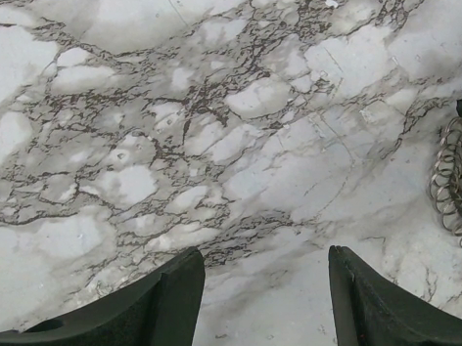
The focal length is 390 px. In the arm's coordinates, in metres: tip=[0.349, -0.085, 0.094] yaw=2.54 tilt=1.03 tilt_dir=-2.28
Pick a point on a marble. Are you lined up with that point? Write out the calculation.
Marble: at (249, 114)
Spot straight below the gripper: (247, 258)
Gap right in the image ≈ 0.000 m
Gap up in the image ≈ 0.088 m
Image right, in the arm's axes = (cos(yaw), sin(yaw)) = (cos(2.54), sin(2.54)) = (-0.824, 0.566)
Image up, in the arm's axes = (-sin(yaw), cos(yaw)) = (-0.566, -0.824)
Move = gap right · image right + gap up · image up = 0.000 · (-0.824, 0.566) + 0.088 · (-0.566, -0.824) = (-0.050, -0.073) m
New position = tip + move = (0.349, -0.085) + (-0.050, -0.073) = (0.299, -0.158) m
Length of the move = √((-0.050)² + (-0.073)²) = 0.088 m
Lined up (within 0.02 m)? 0.088 ≥ 0.02, so no
